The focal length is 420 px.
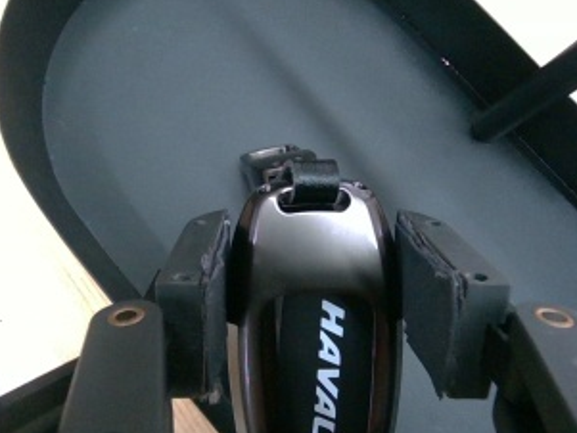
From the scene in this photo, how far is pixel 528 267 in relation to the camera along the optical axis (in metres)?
0.161

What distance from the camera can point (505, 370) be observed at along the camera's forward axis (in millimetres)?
68

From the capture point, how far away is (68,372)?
6.6 cm

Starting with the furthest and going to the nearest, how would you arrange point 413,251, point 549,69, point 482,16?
point 482,16
point 549,69
point 413,251

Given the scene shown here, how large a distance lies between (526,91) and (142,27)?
0.144 m

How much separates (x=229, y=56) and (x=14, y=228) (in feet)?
0.344

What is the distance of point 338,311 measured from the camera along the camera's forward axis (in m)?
0.088

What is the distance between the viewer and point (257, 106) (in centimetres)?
16.4

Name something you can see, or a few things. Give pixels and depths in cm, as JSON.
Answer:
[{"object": "black oval tray", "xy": [160, 104], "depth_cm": 16.2}, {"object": "glossy black car key fob", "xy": [311, 307], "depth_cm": 8.8}]

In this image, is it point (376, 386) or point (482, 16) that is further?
point (482, 16)

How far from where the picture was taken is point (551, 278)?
0.161 metres

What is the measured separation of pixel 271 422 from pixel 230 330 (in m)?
0.021

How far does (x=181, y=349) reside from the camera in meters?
0.072

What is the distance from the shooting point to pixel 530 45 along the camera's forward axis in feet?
0.595

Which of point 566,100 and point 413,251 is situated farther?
point 566,100

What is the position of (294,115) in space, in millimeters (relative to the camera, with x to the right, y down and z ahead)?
(2, -40, 165)

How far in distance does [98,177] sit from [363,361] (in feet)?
0.390

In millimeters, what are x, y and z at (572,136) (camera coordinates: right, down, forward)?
(101, -28, 150)
